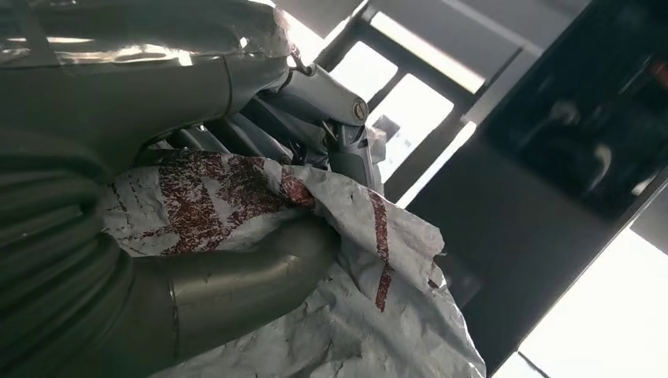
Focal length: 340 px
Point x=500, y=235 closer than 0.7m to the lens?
yes

